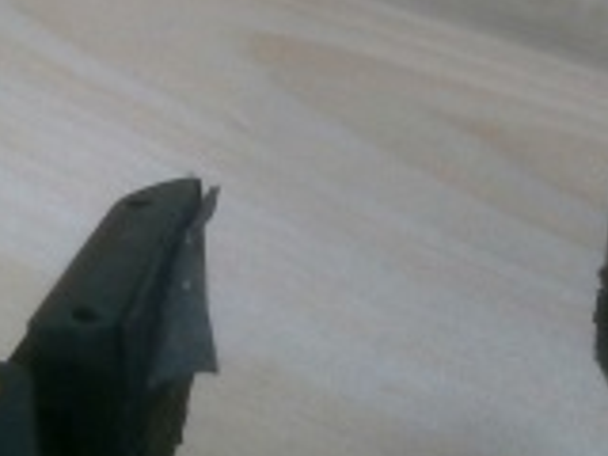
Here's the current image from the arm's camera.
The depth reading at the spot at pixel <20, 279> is 17 centimetres.
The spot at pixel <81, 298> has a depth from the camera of 7 centimetres.
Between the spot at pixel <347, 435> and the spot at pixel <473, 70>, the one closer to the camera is the spot at pixel <347, 435>.
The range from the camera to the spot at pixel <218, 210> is 17 centimetres.
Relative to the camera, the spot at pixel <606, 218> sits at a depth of 16 centimetres.
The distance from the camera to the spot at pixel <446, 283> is 16 centimetres.
